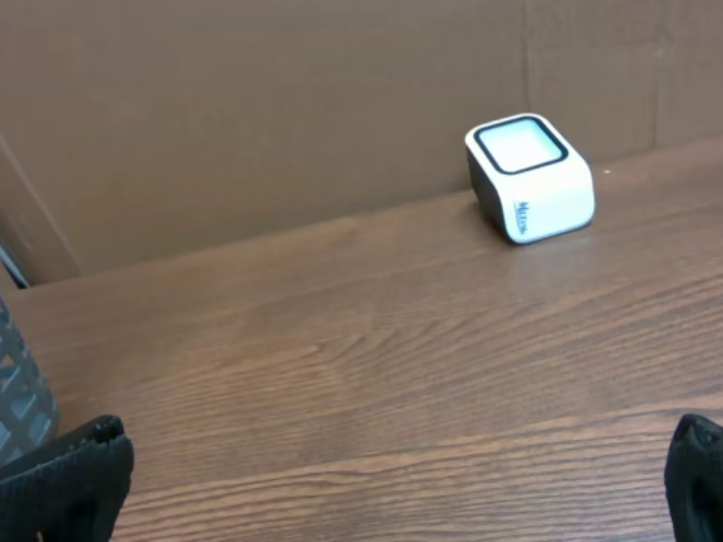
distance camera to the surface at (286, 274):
52.9 centimeters
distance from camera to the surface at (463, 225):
53.1 centimeters
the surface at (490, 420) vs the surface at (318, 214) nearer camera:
the surface at (490, 420)
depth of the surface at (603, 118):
56.5 centimeters
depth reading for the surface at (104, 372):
45.3 centimeters
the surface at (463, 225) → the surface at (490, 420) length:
27.5 centimeters
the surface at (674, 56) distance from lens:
52.8 centimeters
